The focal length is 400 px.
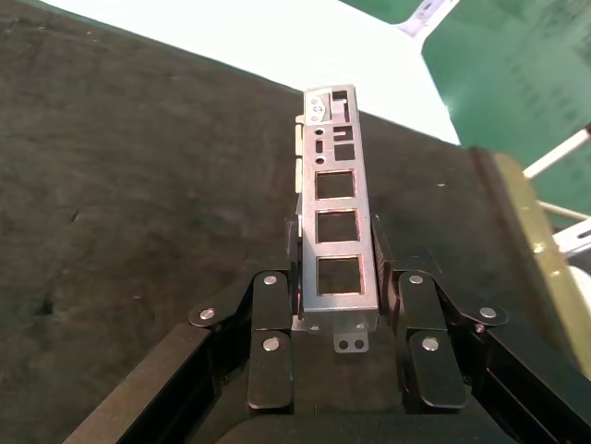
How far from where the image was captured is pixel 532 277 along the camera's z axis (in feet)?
0.958

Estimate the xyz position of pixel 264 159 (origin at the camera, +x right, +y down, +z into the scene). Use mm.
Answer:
(-18, -38, 246)

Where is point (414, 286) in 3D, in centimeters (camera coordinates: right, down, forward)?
(3.4, 1.9, 11.5)

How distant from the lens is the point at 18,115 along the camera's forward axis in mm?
195

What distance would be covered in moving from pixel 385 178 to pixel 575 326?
178 mm

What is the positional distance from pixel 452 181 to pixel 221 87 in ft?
0.615

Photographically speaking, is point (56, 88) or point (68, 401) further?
point (56, 88)

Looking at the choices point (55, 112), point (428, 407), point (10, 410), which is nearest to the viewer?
point (428, 407)

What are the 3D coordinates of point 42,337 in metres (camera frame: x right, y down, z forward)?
(-0.098, 0.045, 0.158)

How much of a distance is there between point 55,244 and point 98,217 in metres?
0.021

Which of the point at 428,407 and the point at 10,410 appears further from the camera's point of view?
the point at 10,410

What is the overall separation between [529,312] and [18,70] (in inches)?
13.43

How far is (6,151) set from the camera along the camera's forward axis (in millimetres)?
185

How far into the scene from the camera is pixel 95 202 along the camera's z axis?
0.627 ft

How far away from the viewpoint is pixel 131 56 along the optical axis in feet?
0.792

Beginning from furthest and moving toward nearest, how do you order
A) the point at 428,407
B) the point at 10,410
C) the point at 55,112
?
the point at 55,112 > the point at 10,410 > the point at 428,407

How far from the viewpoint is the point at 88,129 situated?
0.207 meters

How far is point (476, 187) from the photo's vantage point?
321mm

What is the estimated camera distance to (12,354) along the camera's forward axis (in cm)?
15.2

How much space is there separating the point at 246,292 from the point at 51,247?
10.6 centimetres

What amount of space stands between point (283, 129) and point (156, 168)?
89 millimetres

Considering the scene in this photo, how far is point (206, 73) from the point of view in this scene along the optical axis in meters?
0.260

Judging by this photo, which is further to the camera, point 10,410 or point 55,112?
point 55,112
